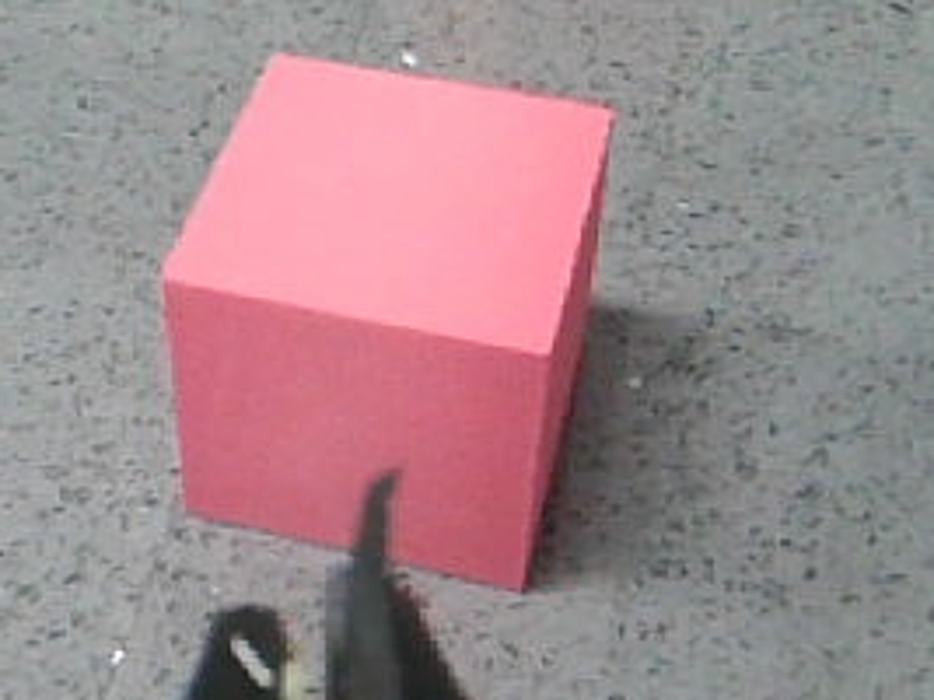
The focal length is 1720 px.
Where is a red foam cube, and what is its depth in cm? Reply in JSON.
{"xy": [379, 271], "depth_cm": 26.7}
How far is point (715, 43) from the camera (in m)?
0.40
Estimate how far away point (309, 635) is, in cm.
28.6
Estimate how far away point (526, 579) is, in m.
0.30
